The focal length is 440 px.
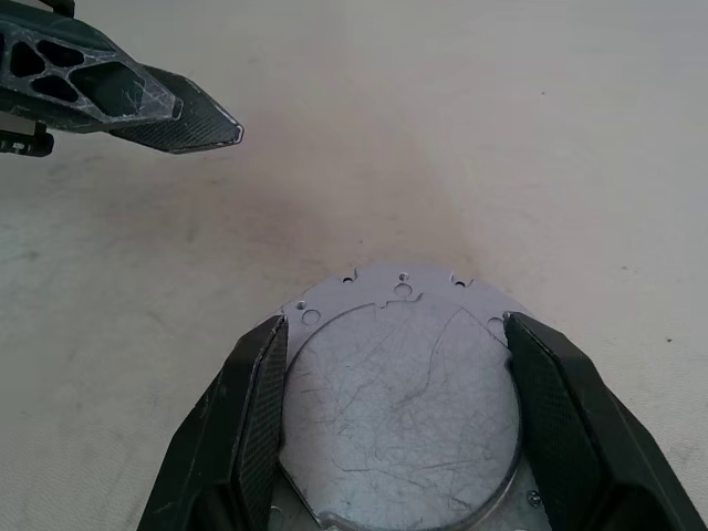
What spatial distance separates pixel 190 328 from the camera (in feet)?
0.441

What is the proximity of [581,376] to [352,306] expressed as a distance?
54mm

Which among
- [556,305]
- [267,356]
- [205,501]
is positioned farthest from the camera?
[556,305]

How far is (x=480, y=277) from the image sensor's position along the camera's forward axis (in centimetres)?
13.9

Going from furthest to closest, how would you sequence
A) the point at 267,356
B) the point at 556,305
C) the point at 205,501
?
the point at 556,305 > the point at 267,356 > the point at 205,501

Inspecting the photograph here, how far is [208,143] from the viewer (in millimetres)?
114

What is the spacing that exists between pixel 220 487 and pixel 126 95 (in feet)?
0.270

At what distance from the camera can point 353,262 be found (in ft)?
0.477

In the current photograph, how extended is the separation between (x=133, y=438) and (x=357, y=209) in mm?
101

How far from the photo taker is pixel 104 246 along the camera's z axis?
0.515ft

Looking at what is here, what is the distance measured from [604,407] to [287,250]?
0.343 ft

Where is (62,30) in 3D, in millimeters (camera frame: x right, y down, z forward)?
(-59, -49, 89)

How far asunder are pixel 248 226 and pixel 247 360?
8.1 cm

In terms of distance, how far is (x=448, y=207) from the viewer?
157mm

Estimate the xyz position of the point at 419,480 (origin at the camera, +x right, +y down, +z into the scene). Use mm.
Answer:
(13, 41, 83)

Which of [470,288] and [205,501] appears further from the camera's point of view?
[470,288]

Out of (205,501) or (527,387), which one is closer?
(205,501)

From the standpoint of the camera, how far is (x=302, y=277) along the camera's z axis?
0.468 feet

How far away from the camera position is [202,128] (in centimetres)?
11.1

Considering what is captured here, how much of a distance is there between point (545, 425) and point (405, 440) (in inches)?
1.06

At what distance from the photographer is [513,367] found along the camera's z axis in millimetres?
98

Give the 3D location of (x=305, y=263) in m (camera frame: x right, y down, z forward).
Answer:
(-0.014, 0.000, 0.146)

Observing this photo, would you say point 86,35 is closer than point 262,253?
Yes
